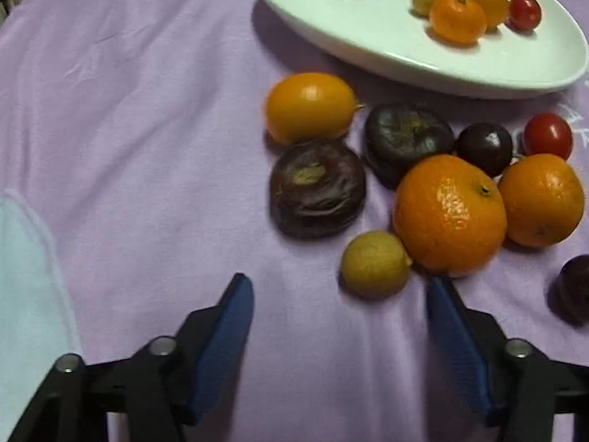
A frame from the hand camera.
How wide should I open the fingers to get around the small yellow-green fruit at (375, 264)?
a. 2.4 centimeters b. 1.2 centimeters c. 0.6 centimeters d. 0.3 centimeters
a.

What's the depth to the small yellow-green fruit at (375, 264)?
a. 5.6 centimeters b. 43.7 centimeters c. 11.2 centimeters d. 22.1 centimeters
c.

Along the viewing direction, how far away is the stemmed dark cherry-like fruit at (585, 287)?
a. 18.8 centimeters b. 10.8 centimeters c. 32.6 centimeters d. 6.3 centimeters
b.

